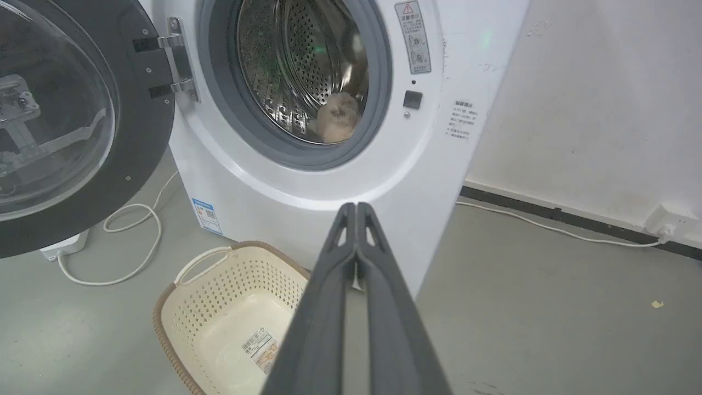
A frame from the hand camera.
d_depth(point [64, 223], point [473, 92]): 0.096 meters
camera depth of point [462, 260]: 0.758 meters
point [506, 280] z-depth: 0.711 meters
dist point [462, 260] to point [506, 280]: 0.121 meters
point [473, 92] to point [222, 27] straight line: 0.410 meters
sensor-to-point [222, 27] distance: 0.437 meters
